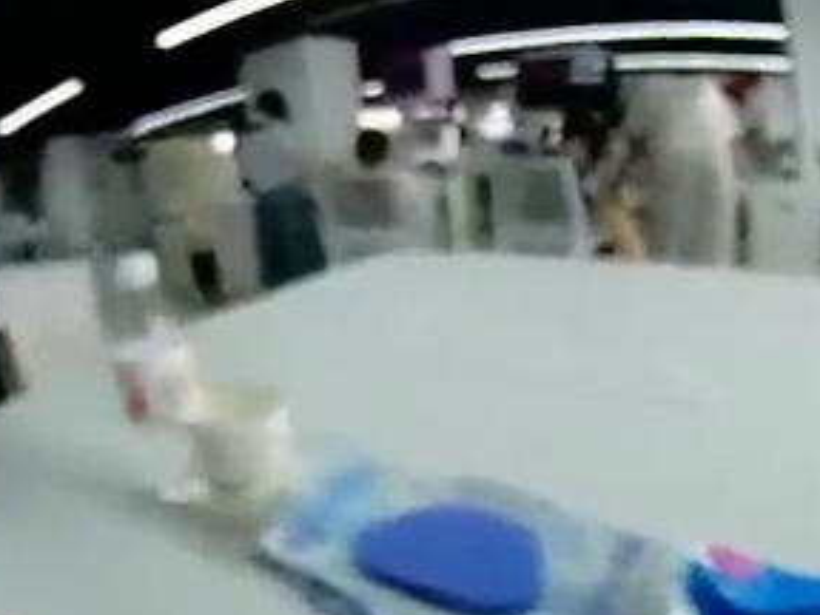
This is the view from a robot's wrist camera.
Q1. I'm curious how wide the bottle near x=149, y=351 is. Roughly is fine. Say it as you would aloud.
A1. five centimetres

